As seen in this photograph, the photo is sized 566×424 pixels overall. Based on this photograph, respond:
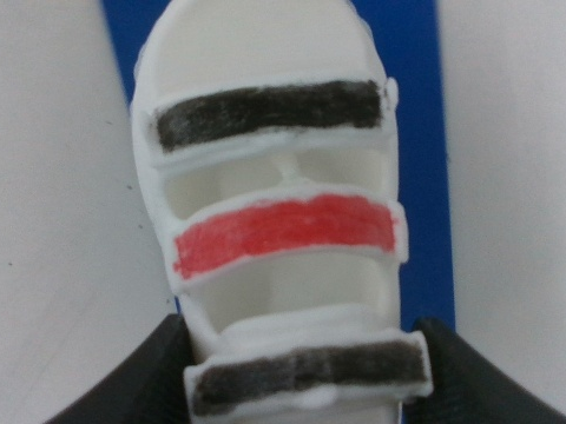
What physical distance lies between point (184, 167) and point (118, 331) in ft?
0.361

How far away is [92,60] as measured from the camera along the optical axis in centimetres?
16.2

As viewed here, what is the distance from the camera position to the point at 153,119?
93mm

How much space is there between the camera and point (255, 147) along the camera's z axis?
91 mm

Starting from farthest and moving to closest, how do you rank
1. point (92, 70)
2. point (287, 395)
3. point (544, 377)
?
1. point (544, 377)
2. point (92, 70)
3. point (287, 395)

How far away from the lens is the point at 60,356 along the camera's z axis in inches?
7.17

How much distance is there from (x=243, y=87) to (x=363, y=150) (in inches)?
0.94

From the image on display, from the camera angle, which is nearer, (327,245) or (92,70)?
(327,245)

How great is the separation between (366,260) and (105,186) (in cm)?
10.6

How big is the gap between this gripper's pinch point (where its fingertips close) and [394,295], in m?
0.043

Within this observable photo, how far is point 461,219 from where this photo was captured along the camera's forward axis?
18.5cm

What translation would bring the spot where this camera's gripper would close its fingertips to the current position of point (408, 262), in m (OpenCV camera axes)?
(0.040, -0.015, 0.068)

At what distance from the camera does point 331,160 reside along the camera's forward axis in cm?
9.5

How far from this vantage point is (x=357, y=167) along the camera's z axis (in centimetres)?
9.7

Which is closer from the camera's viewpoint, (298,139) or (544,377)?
(298,139)

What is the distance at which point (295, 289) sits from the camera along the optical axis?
0.092 meters

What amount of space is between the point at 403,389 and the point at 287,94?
52 millimetres

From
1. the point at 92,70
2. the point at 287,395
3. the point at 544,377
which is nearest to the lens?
the point at 287,395

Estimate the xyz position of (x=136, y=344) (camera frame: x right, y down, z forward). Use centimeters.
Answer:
(-5.1, 4.6, 18.4)

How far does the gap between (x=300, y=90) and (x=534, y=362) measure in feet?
0.536

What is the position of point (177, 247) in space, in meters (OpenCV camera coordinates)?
(-0.019, 0.006, 0.094)

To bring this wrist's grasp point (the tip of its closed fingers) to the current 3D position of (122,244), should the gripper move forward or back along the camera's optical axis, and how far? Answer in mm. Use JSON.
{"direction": "forward", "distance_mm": 57}

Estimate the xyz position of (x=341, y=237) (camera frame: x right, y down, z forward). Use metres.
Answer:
(0.010, 0.004, 0.091)

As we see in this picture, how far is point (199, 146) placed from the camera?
0.301 feet

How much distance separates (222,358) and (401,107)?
116 mm

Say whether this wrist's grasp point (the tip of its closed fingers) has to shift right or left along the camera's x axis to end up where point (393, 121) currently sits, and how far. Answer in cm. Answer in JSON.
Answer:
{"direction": "right", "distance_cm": 2.8}

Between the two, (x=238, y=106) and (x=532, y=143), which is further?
(x=532, y=143)
